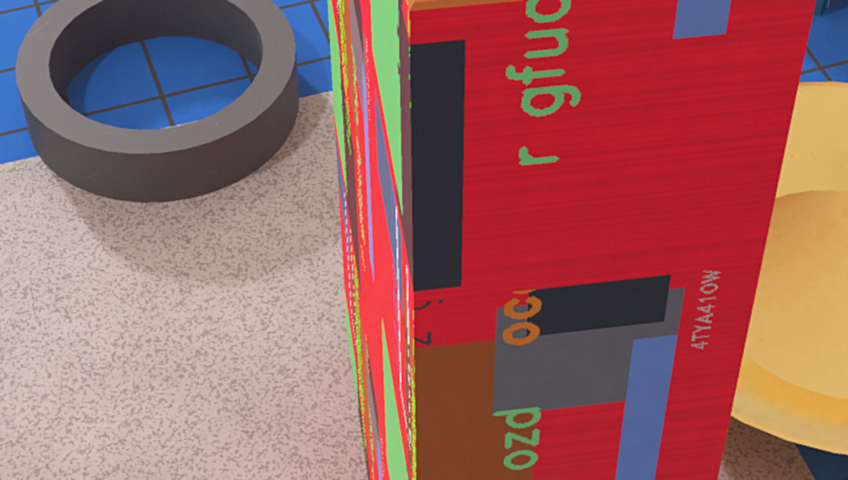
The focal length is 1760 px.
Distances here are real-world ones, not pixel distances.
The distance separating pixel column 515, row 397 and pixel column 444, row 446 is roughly 0.018 m.
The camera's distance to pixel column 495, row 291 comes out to 0.292 m.
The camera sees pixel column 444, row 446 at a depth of 0.323 m.
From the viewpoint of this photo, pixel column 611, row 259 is 0.290 m away.
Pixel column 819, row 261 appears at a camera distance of 0.587 m.
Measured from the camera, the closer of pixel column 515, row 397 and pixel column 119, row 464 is pixel column 515, row 397.
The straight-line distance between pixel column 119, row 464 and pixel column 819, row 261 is 0.238 m.
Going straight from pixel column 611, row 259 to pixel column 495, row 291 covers 0.020 m.
